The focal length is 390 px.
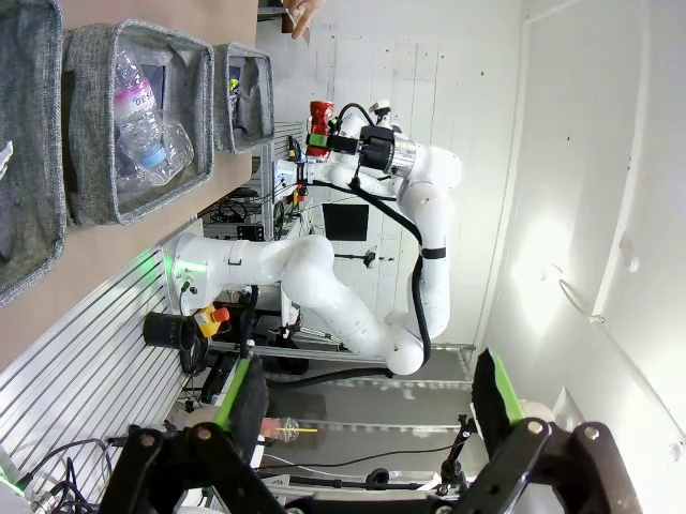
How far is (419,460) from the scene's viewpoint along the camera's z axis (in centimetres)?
268.8

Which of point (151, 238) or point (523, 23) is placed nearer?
point (151, 238)

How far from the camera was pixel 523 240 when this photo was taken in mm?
3115

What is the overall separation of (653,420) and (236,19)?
2.277m

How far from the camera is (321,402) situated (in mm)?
3219

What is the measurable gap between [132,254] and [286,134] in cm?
177.7

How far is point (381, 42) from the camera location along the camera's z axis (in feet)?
9.948

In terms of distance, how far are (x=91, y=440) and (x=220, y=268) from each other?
1.674 feet

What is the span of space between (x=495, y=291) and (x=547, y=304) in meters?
1.030

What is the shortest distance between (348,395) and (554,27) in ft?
11.872

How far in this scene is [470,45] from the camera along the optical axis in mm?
2992

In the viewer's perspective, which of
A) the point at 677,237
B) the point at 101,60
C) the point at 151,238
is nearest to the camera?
the point at 101,60

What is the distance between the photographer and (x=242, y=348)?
3.917ft

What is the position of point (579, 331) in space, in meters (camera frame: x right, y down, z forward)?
(1.495, 0.431, 2.162)

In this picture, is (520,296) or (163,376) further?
(520,296)

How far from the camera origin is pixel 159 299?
0.862 meters

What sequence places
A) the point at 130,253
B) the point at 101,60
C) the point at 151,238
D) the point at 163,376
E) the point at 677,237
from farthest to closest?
the point at 677,237, the point at 163,376, the point at 151,238, the point at 130,253, the point at 101,60

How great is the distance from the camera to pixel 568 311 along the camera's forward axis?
2.312 m

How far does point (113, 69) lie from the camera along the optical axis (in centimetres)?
28.6

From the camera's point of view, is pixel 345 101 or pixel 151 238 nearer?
pixel 151 238

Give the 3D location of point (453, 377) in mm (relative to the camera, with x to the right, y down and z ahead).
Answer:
(1064, 1121, 3638)

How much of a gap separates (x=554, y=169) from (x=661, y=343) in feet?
5.339

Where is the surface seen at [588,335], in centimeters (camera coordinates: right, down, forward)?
(149.8, 44.2, 205.0)
